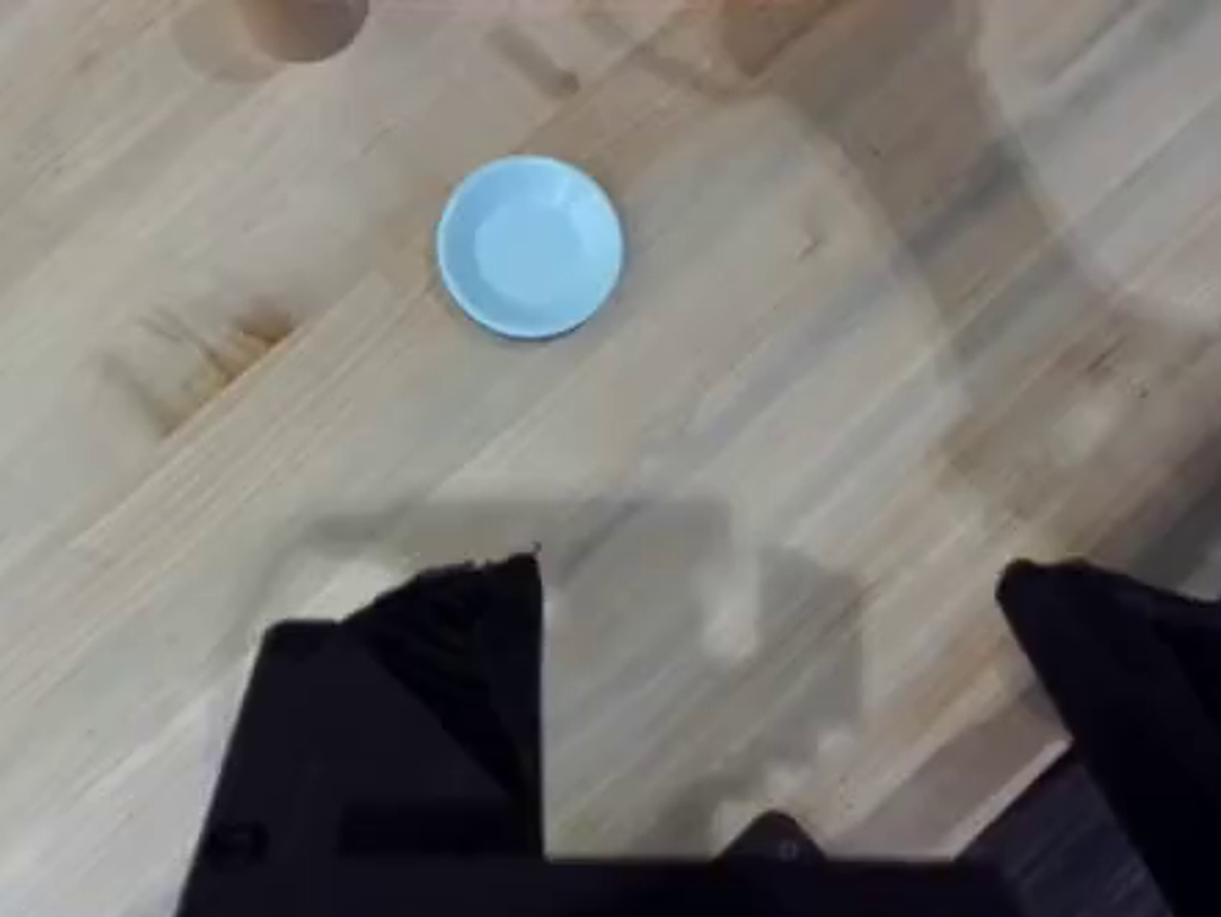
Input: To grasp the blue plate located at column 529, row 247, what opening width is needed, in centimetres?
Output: Roughly 8.1 cm.
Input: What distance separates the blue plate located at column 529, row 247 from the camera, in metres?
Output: Roughly 0.435 m.
